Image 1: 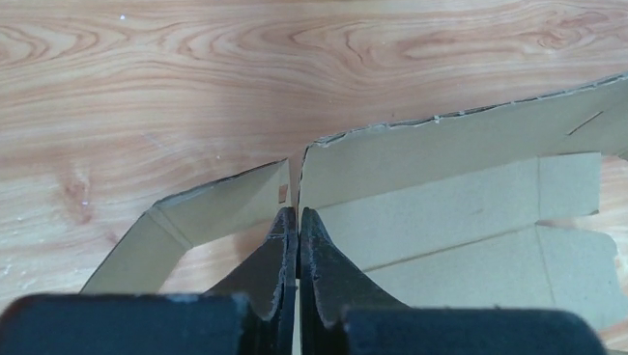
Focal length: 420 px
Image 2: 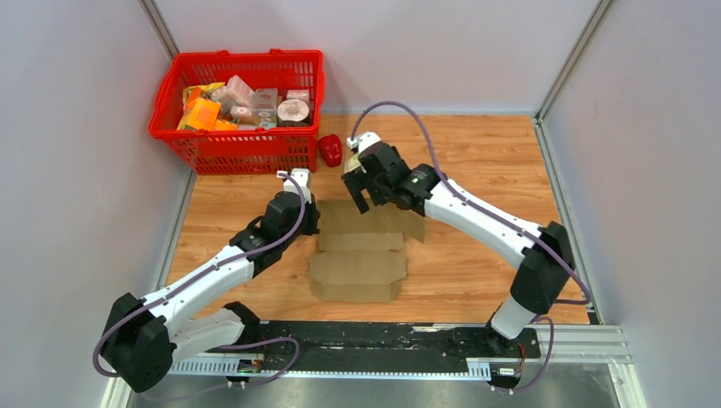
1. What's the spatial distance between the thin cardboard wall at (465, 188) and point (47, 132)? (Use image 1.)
269 millimetres
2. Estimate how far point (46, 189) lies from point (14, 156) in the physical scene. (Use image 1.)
26 millimetres
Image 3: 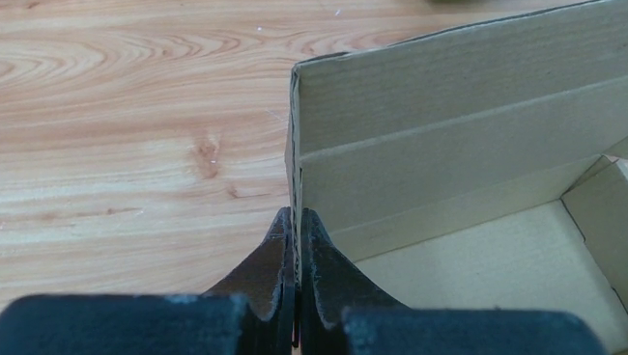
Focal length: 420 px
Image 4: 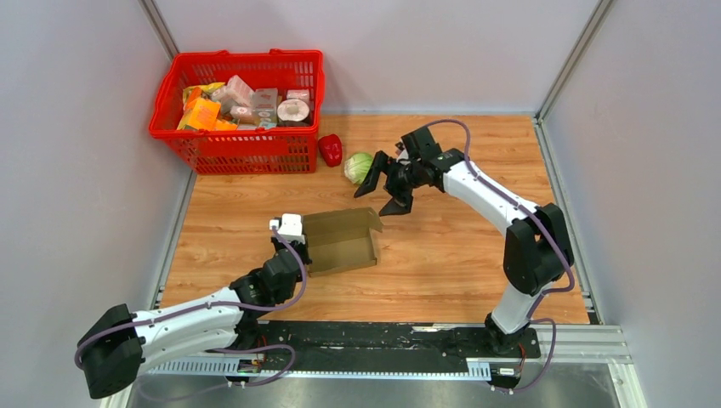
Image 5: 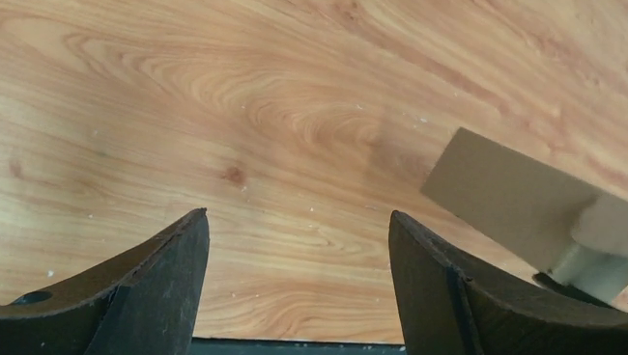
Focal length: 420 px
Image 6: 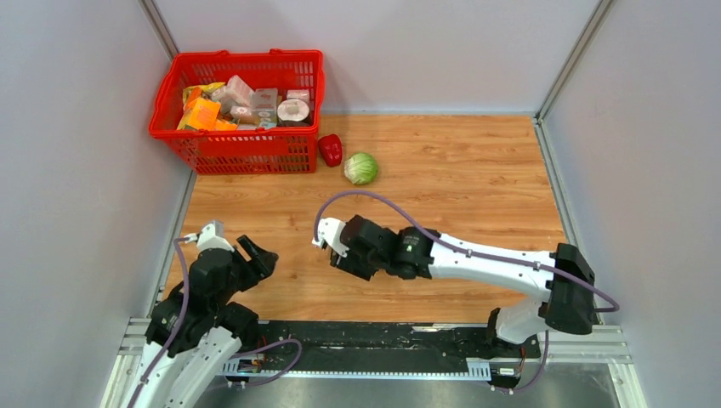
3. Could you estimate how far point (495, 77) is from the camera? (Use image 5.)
459 millimetres
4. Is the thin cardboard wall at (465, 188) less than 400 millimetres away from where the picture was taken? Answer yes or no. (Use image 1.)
yes
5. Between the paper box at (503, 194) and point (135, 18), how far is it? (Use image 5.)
250 millimetres
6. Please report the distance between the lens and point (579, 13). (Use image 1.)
361 millimetres
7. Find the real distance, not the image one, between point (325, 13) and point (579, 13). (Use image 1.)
231 millimetres
